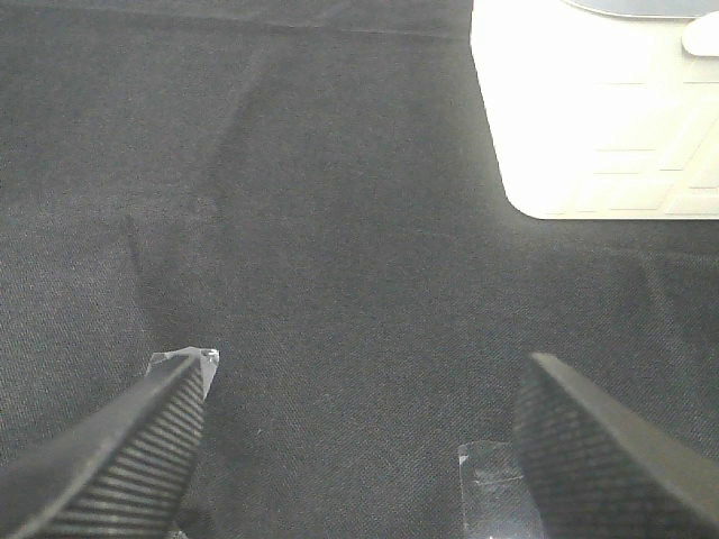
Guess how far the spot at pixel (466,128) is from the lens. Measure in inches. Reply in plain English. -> The range from the camera to the spot at pixel (466,128) is 19.4 in.
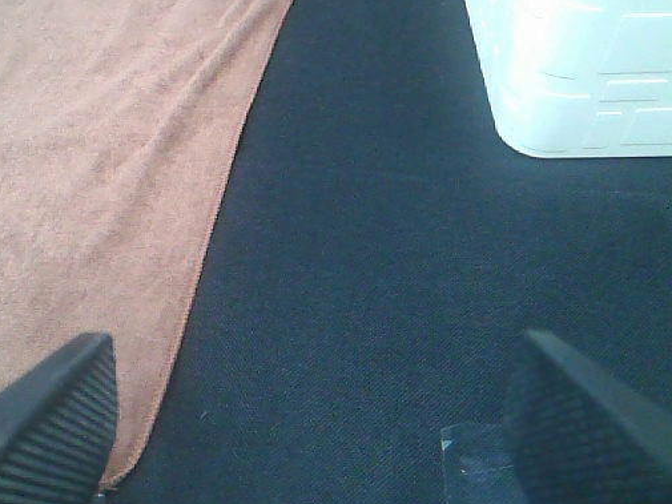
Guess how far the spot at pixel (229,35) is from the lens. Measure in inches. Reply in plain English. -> The range from the camera to the spot at pixel (229,35) is 21.4 in.
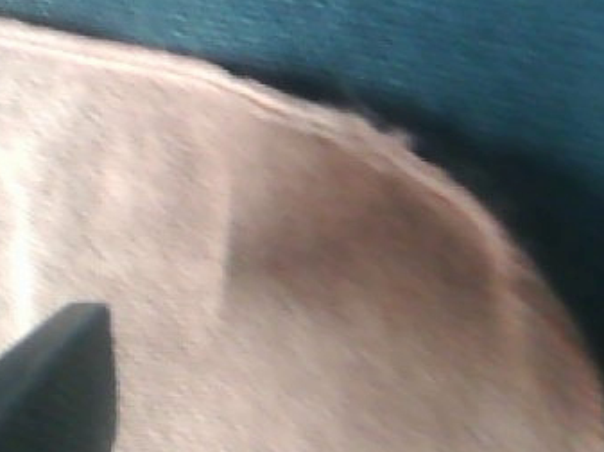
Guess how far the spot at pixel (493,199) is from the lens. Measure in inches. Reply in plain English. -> The range from the camera to the spot at pixel (493,199) is 4.7 in.
